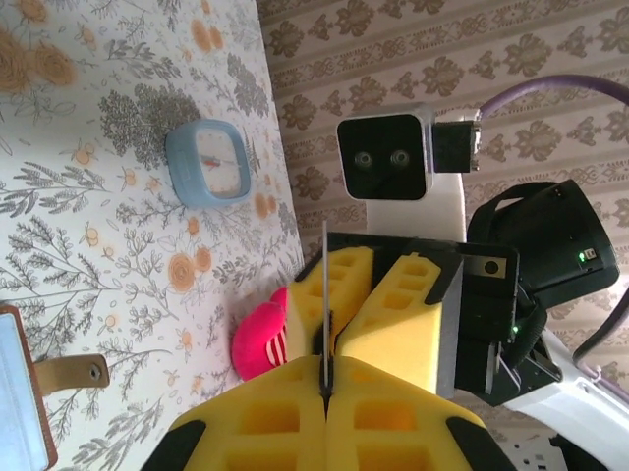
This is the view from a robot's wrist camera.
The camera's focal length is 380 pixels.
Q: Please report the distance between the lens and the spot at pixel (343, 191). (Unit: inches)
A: 29.3 in.
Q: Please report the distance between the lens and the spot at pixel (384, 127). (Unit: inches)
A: 6.8 in.
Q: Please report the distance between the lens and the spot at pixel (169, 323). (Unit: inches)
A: 14.2 in.
